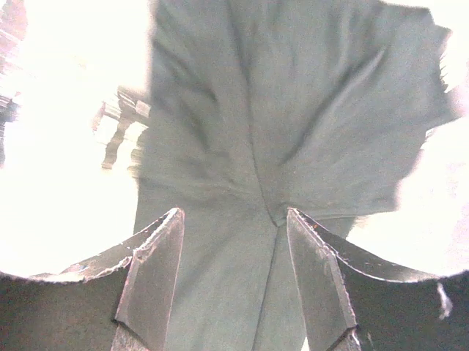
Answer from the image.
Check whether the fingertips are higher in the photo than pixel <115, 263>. yes
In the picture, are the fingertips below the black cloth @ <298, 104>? yes
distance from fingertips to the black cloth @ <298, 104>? 18.8 cm
